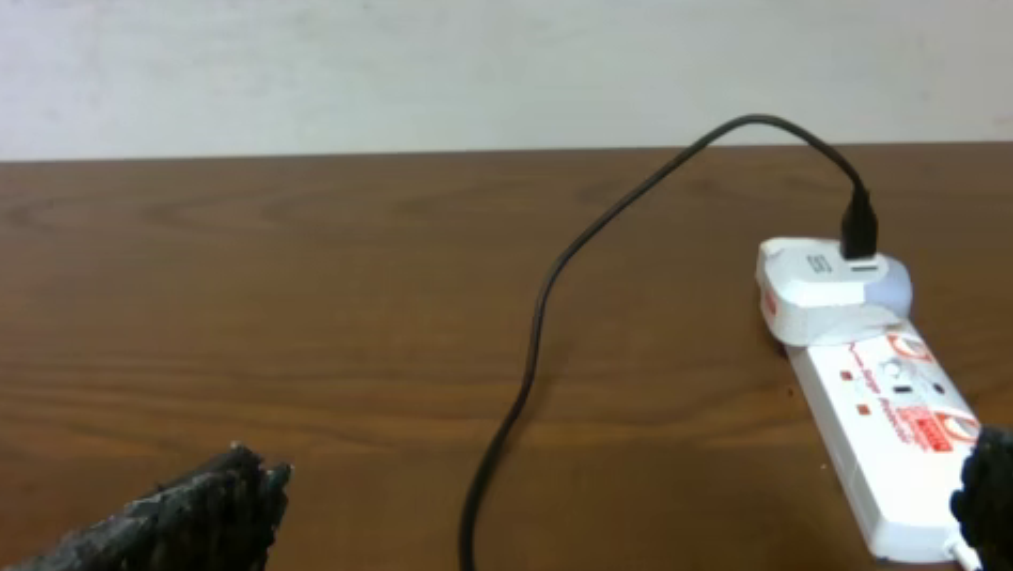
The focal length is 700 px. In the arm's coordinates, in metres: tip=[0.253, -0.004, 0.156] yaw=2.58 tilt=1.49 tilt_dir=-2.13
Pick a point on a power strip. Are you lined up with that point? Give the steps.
Power strip: at (890, 433)
Spot straight below the gripper: below the picture
Error right in the picture ≈ 0.122 m
Error up in the picture ≈ 0.155 m
Picture right, in the arm's axes = (cos(yaw), sin(yaw)) = (cos(2.58), sin(2.58)) = (-0.846, 0.533)
Picture up, in the arm's axes = (-sin(yaw), cos(yaw)) = (-0.533, -0.846)
Move = error right × picture right + error up × picture up = 0.122 × (-0.846, 0.533) + 0.155 × (-0.533, -0.846) = (-0.186, -0.066) m
Target = tip + move = (0.253, -0.004) + (-0.186, -0.066) = (0.067, -0.070) m
Distance to move = √((-0.186)² + (-0.066)²) = 0.197 m
Lined up (within 0.02 m)? 0.197 ≥ 0.02, so no
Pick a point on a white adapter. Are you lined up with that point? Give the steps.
White adapter: at (828, 279)
Spot straight below the gripper: below the picture
Error right in the picture ≈ 0.111 m
Error up in the picture ≈ 0.224 m
Picture right, in the arm's axes = (cos(yaw), sin(yaw)) = (cos(2.58), sin(2.58)) = (-0.846, 0.533)
Picture up, in the arm's axes = (-sin(yaw), cos(yaw)) = (-0.533, -0.846)
Move = error right × picture right + error up × picture up = 0.111 × (-0.846, 0.533) + 0.224 × (-0.533, -0.846) = (-0.213, -0.130) m
Target = tip + move = (0.253, -0.004) + (-0.213, -0.130) = (0.040, -0.134) m
Distance to move = √((-0.213)² + (-0.130)²) = 0.250 m
Lined up (within 0.02 m)? 0.250 ≥ 0.02, so no
